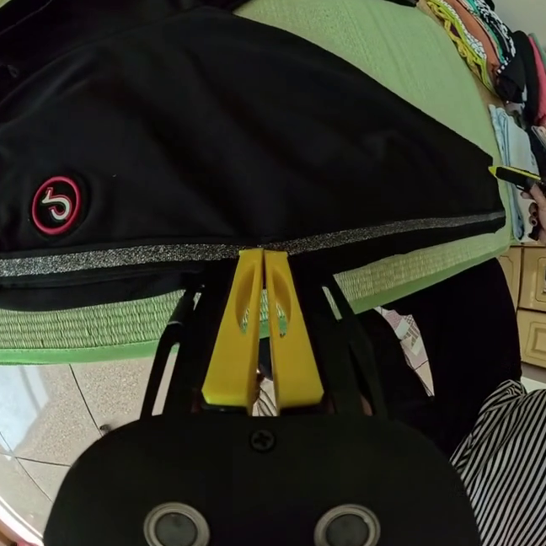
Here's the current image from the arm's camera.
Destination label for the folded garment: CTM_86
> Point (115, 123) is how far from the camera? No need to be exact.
16 centimeters
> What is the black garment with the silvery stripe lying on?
A green woven mat
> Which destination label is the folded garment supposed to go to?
CTM_86
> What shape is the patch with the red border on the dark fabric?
Round
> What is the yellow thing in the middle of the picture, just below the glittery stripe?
It is the pair of yellow fingers of a gripper.
